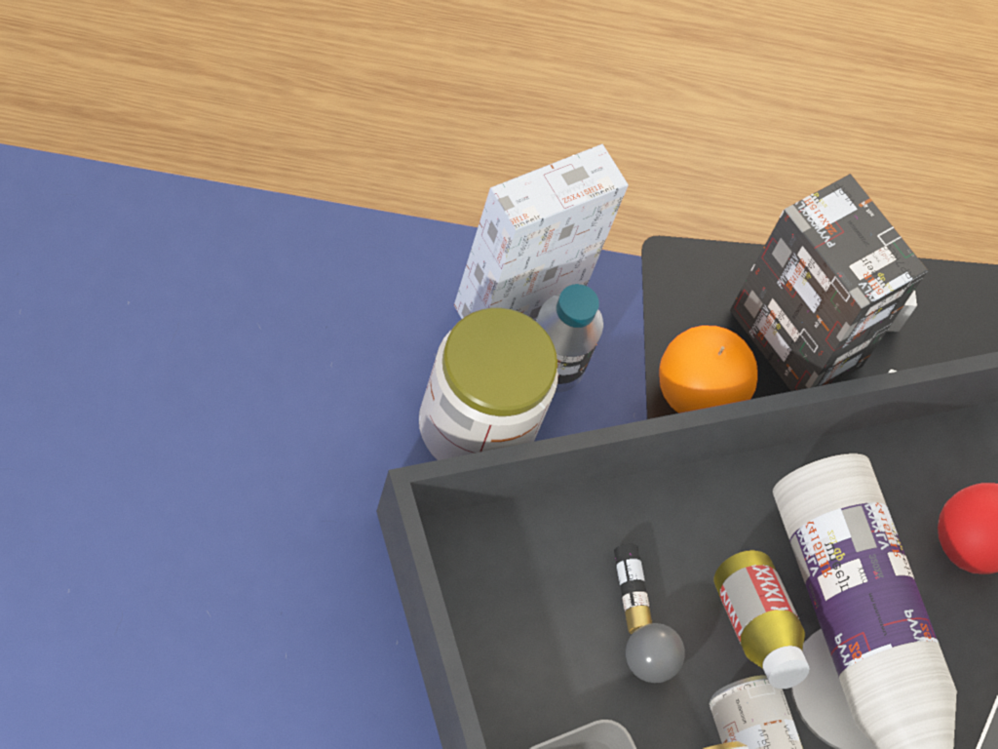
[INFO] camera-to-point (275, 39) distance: 2.62 m
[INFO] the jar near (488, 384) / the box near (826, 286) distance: 0.27 m
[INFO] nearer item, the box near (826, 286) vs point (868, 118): the box near (826, 286)
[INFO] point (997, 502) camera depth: 1.68 m
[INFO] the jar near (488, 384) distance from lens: 1.61 m
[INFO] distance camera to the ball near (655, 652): 1.61 m
